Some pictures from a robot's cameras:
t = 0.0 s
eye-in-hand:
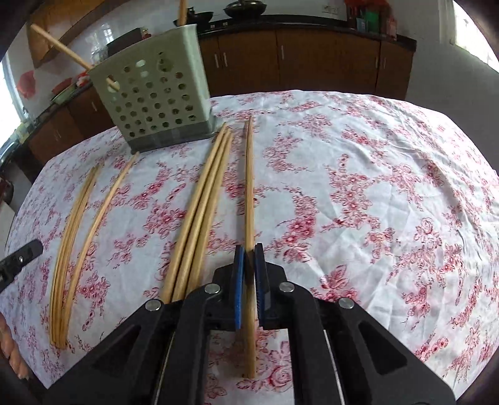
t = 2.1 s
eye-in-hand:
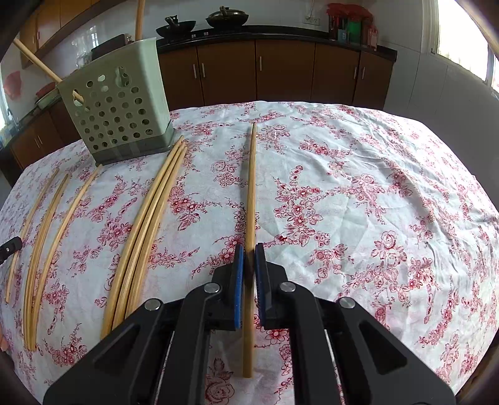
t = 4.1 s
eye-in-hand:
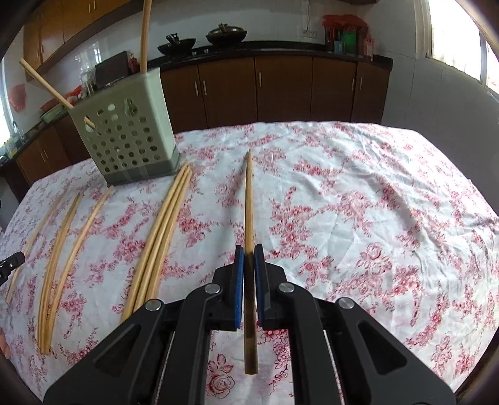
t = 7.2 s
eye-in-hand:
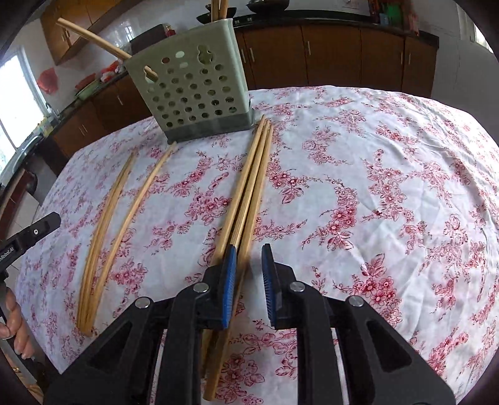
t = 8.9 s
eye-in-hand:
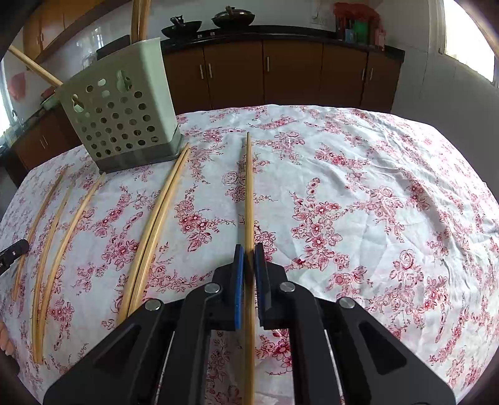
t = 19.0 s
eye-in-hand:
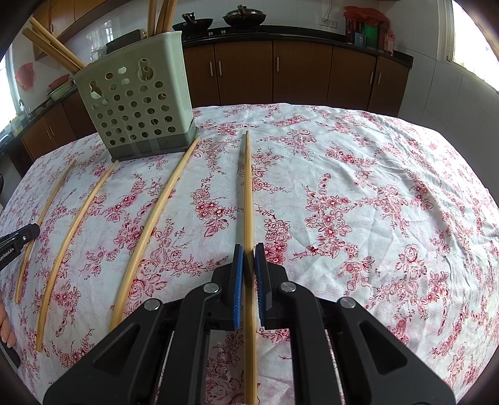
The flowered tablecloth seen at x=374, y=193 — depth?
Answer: 0.163 m.
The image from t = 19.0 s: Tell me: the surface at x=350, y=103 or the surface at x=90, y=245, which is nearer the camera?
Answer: The surface at x=90, y=245.
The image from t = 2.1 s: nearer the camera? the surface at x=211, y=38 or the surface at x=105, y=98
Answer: The surface at x=105, y=98.
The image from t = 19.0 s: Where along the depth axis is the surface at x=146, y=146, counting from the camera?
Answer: 0.208 m.
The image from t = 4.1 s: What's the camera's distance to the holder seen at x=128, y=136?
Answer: 0.197 m.
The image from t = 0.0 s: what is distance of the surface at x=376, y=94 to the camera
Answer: 1.114 m.
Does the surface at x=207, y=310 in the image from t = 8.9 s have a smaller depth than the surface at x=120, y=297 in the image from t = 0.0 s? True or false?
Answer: True.
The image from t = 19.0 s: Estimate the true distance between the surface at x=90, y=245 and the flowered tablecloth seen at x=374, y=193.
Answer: 0.281 m.
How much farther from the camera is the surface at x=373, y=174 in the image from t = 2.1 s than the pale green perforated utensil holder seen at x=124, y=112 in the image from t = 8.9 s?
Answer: 0.028 m.
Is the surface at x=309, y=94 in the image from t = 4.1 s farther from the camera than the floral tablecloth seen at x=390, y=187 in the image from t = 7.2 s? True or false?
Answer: True.
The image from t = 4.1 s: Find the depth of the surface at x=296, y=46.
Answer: 1.317 m.
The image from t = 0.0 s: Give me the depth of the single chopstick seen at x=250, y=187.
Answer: 0.164 m.
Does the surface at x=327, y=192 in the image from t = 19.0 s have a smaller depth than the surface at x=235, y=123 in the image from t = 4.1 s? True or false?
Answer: True.
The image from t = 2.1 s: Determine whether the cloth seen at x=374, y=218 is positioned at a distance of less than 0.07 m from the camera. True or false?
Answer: False.
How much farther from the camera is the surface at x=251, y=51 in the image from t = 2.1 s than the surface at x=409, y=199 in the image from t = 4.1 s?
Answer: 0.772 m.
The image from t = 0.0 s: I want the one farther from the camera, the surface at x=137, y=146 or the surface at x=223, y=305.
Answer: The surface at x=137, y=146.
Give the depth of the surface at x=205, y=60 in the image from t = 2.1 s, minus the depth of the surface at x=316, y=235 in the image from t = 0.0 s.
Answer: 0.841 m.
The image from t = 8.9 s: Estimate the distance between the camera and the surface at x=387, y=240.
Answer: 0.125 m.
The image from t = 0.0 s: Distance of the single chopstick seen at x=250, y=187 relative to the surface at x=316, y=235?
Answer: 0.068 m.
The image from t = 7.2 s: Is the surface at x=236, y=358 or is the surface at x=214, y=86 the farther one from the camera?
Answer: The surface at x=214, y=86.
